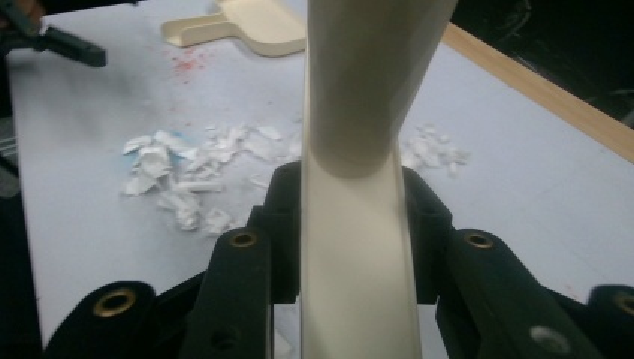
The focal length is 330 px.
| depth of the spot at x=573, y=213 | 27.9 centimetres |
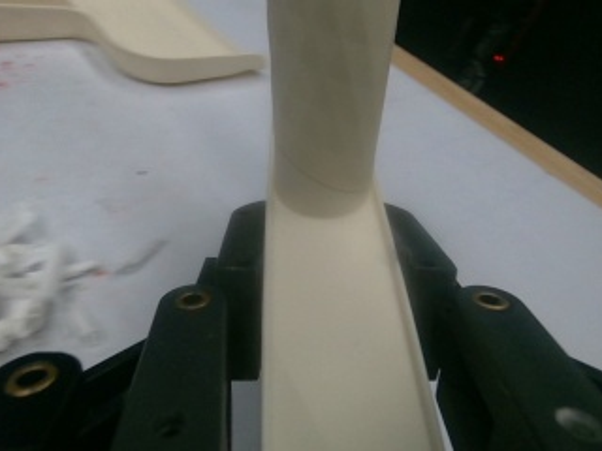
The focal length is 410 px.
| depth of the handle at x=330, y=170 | 9.2 centimetres |
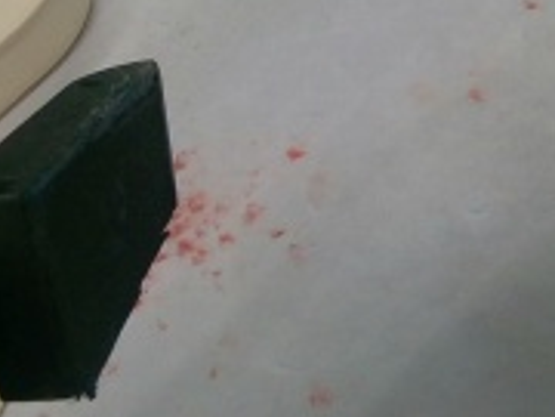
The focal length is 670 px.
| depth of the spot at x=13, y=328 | 7.8 centimetres |
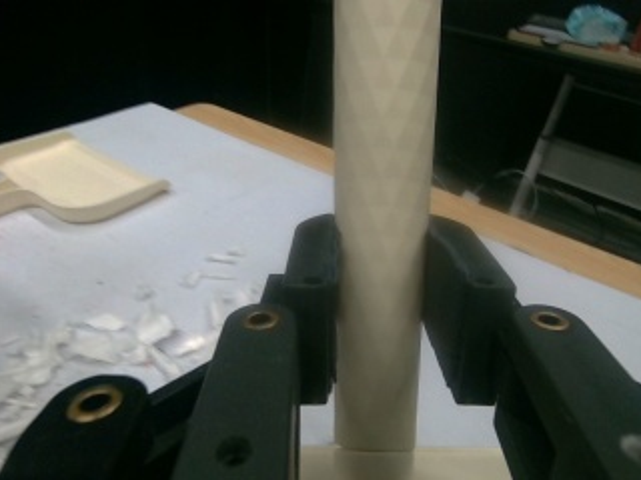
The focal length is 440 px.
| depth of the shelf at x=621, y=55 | 96.3 centimetres |
